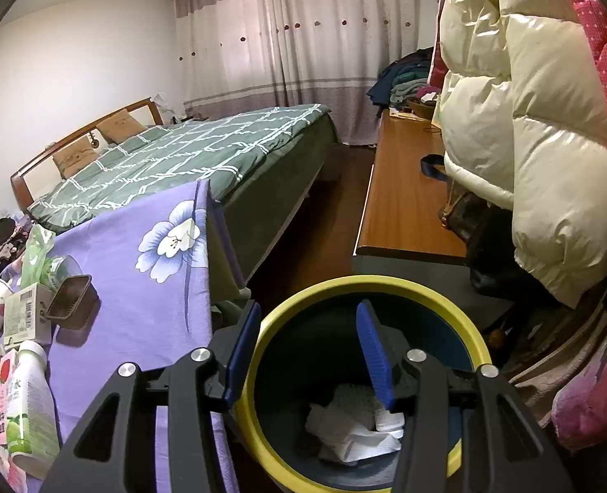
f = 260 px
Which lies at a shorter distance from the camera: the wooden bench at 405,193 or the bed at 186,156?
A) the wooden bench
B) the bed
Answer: A
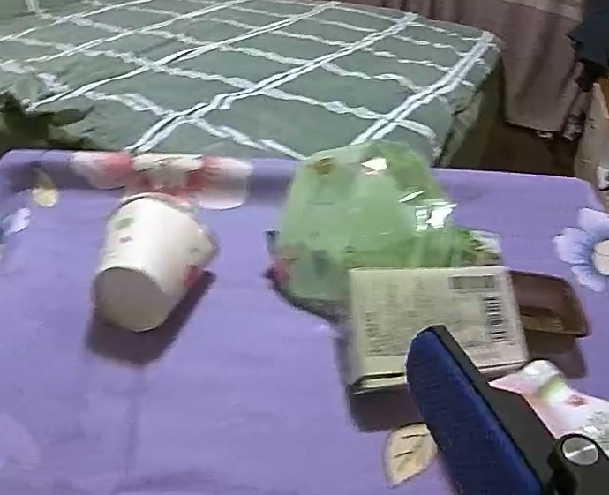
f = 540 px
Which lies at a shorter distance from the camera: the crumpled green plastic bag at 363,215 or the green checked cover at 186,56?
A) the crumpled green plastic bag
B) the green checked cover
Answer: A
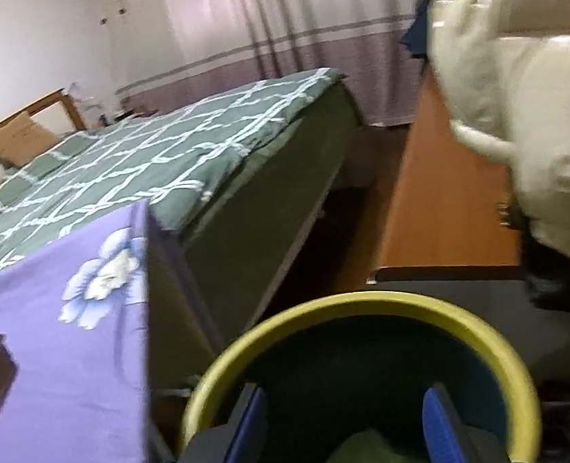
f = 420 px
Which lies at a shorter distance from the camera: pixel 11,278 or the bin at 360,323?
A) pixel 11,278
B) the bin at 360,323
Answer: B
